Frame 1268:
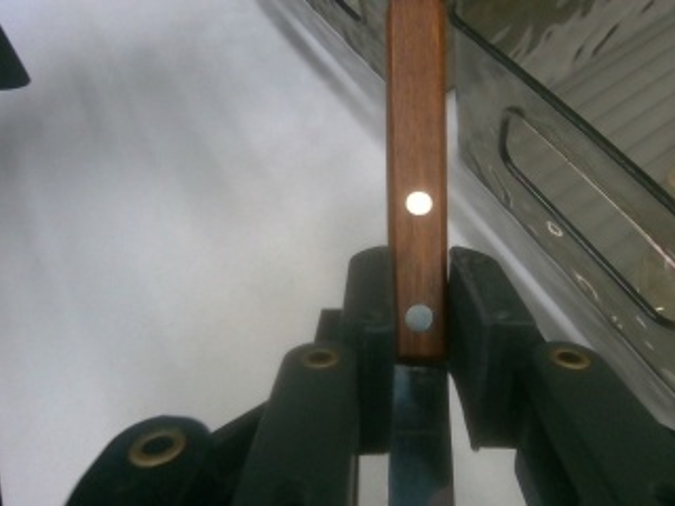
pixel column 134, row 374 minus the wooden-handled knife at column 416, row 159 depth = 11.7 cm
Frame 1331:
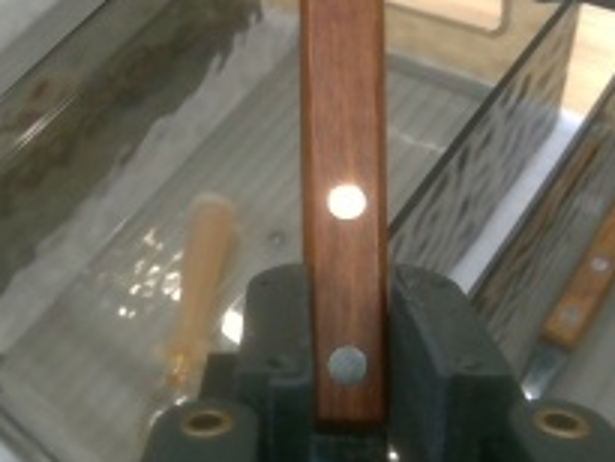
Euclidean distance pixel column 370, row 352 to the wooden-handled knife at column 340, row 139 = 3.0 cm
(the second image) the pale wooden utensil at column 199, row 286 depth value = 27.7 cm
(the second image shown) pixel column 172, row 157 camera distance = 33.4 cm
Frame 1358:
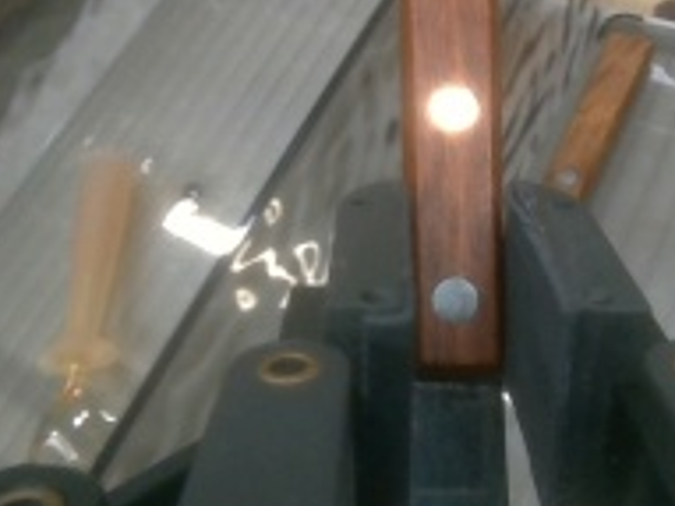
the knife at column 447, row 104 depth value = 8.7 cm
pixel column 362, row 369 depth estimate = 7.2 cm
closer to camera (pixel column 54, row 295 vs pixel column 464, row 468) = Pixel column 464, row 468
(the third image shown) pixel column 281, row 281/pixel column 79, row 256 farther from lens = Pixel column 79, row 256
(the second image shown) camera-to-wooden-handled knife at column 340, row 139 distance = 9.2 cm
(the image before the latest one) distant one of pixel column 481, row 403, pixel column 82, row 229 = Pixel column 82, row 229
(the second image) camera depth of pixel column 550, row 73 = 26.9 cm
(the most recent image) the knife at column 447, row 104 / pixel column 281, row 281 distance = 12.4 cm
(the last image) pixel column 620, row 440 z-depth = 7.2 cm
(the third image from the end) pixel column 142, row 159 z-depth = 25.8 cm
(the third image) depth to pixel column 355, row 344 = 7.2 cm
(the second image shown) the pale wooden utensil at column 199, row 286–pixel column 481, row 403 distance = 21.7 cm
